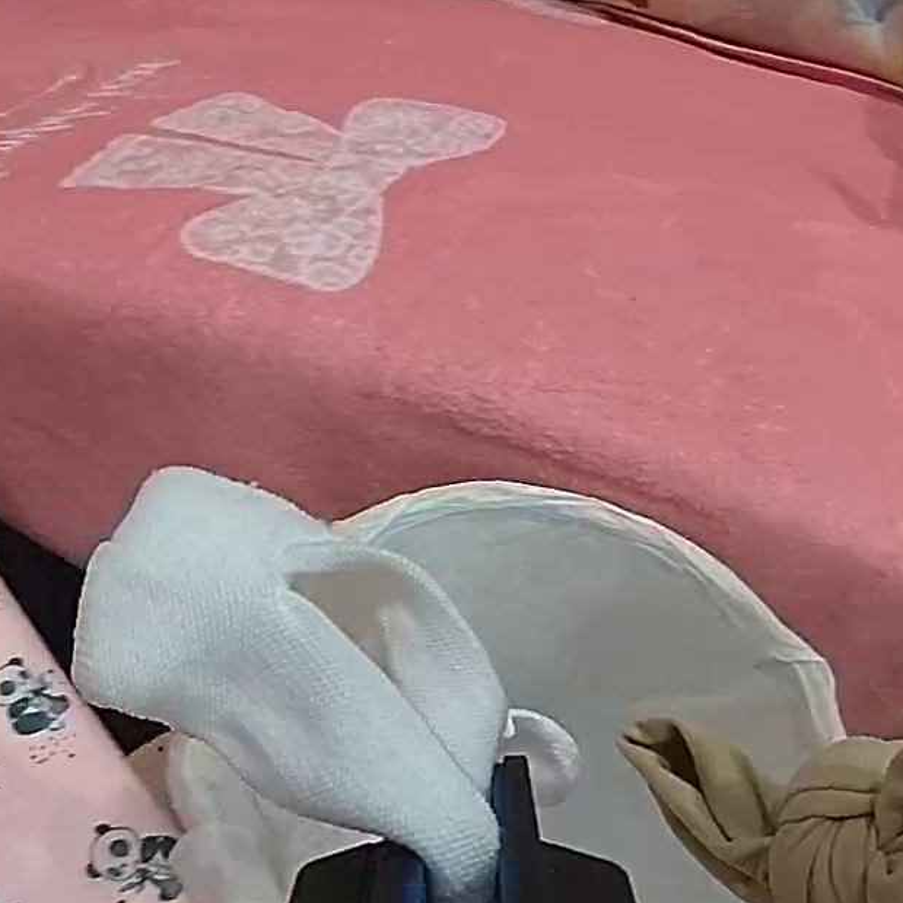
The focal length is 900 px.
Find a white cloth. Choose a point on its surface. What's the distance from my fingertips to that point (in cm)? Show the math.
Where the fingertips would meet: at (468, 790), depth ~ 13.1 cm
White cloth: at (323, 663), depth ~ 10.0 cm
Ahead = object depth - fingertip depth = 10.0 - 13.1 = -3.1 cm
Right of the fingertips ~ -1.6 cm
Down from the fingertips ~ -2.3 cm
Straight-line distance = sqrt(ahead**2 + right**2 + down**2) = sqrt((-3.1)**2 + (-1.6)**2 + (-2.3)**2) = 4.2 cm
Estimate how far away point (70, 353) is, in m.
0.439
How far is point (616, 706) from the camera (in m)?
0.438
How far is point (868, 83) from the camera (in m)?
0.774
